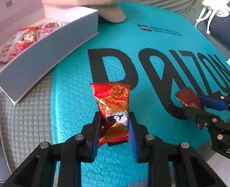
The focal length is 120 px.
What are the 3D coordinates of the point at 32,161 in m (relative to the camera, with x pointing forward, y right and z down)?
(0.051, -0.051, 0.045)

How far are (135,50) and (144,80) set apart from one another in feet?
0.263

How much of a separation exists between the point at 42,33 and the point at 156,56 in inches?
9.94

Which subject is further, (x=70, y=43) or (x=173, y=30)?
(x=173, y=30)

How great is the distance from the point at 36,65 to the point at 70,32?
7.7cm

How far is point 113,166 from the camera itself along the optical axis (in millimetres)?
112

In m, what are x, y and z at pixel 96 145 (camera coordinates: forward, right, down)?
(0.084, -0.014, 0.041)

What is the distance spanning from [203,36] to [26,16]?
73.6 cm

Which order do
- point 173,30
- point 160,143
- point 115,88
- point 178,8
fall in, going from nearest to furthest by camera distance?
point 160,143, point 115,88, point 173,30, point 178,8

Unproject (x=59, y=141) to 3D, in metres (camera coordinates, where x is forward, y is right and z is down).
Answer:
(0.117, -0.064, 0.057)

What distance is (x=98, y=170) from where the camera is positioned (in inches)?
4.21

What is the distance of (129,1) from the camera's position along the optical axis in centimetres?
48.5

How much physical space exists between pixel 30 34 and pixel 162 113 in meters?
0.296

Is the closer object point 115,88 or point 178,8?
point 115,88

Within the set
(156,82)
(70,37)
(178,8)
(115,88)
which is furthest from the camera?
(178,8)

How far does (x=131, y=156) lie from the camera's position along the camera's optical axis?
0.122m

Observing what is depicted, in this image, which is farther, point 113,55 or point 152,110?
point 113,55

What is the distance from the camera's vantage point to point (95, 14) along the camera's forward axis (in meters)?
0.191

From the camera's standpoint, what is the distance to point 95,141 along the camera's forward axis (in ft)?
0.271

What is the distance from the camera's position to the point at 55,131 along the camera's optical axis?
124mm

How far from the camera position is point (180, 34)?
1.132 feet

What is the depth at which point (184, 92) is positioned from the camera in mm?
153

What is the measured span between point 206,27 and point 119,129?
78.7cm
